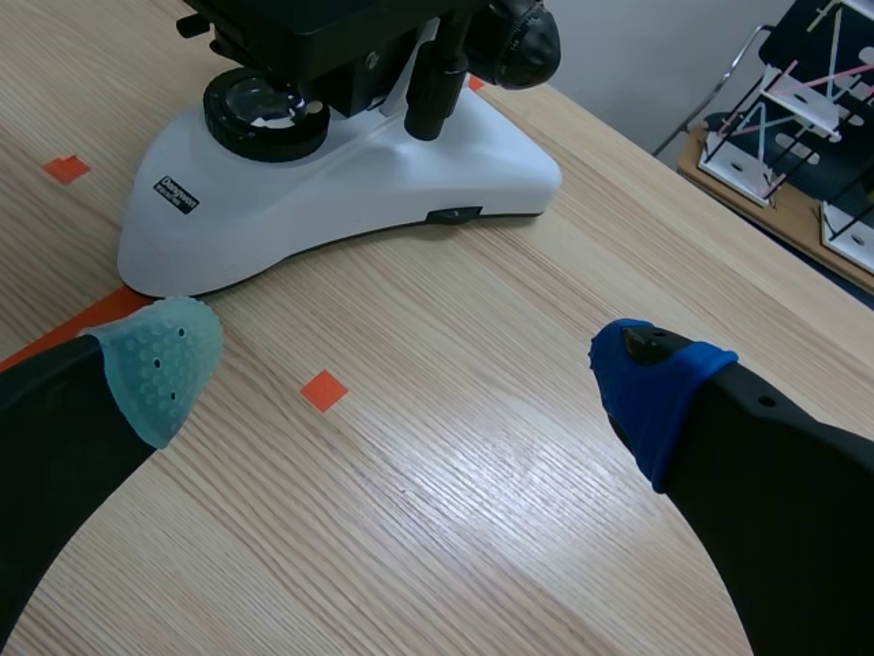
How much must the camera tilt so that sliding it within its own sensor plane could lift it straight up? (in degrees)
Roughly 56 degrees
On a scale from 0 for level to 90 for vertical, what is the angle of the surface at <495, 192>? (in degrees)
Roughly 76 degrees
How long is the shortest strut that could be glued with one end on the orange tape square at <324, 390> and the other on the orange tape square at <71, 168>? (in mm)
Roughly 194 mm
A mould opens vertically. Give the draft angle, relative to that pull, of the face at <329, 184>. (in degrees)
Roughly 31 degrees
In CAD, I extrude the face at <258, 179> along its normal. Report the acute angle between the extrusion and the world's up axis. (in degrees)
Roughly 32 degrees
